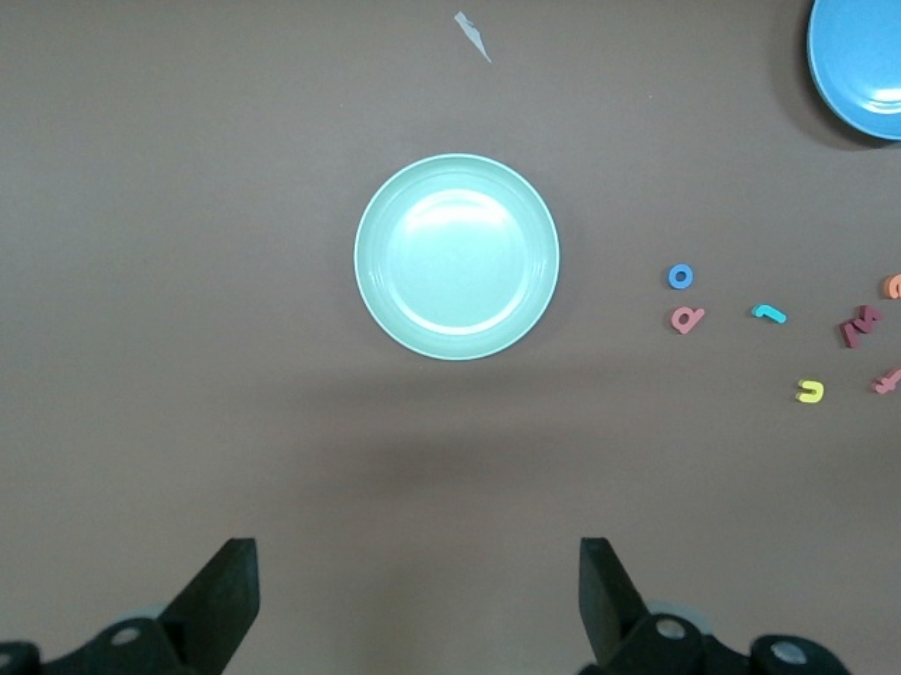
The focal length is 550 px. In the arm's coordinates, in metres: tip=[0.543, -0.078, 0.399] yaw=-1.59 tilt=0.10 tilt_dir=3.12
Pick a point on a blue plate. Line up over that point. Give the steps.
Blue plate: at (458, 249)
Going straight down, the gripper lands at: (444, 333)
Error right in the image ≈ 0.015 m
Error up in the image ≈ 0.082 m
Image right, in the arm's axes = (cos(yaw), sin(yaw)) = (cos(-1.59), sin(-1.59)) = (-0.019, -1.000)
Image up, in the arm's axes = (-sin(yaw), cos(yaw)) = (1.000, -0.019)
Move = error right · image right + error up · image up = 0.015 · (-0.019, -1.000) + 0.082 · (1.000, -0.019) = (0.082, -0.017) m
New position = tip + move = (0.543, -0.078) + (0.082, -0.017) = (0.625, -0.095) m
Distance to move = √(0.082² + (-0.017)²) = 0.084 m
Lined up to begin with (within 0.02 m)? 0.084 ≥ 0.02, so no
